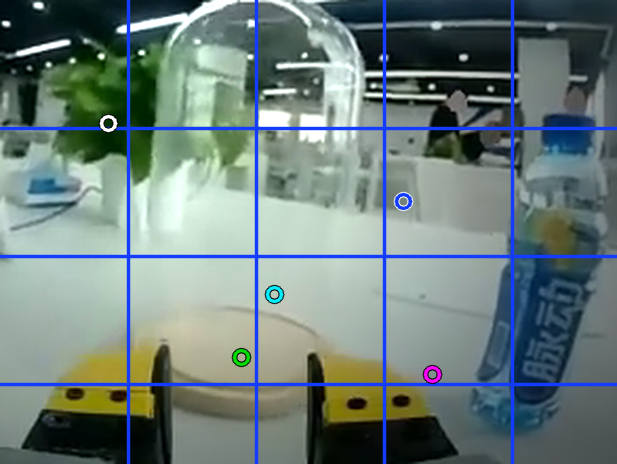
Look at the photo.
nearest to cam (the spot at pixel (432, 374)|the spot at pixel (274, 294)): the spot at pixel (432, 374)
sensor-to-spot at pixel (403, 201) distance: 2.171 meters
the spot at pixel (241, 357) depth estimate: 0.318 meters
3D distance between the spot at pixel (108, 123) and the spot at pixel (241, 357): 0.450 meters
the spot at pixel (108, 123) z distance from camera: 0.598 meters
